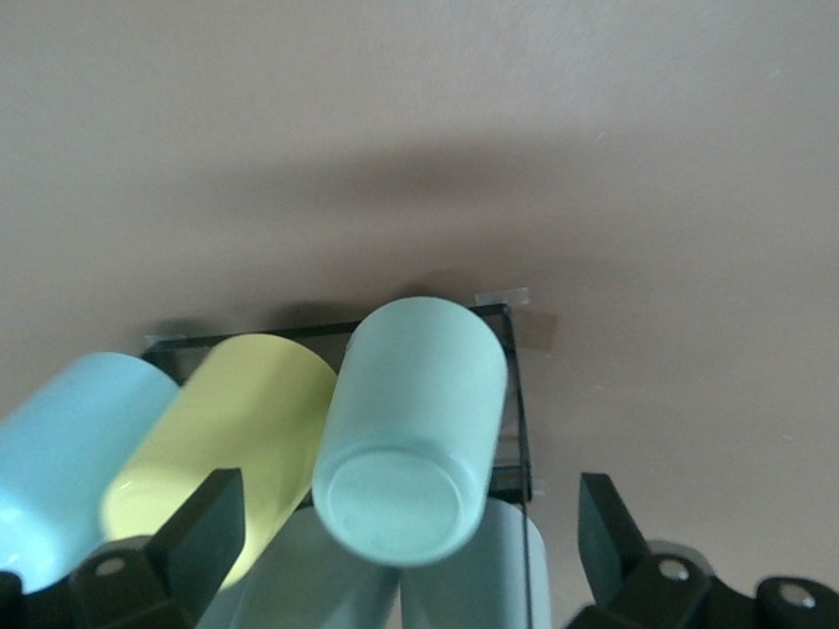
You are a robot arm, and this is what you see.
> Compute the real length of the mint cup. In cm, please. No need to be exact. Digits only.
11
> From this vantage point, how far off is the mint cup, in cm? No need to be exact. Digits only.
19
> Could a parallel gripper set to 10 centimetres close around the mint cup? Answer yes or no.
yes
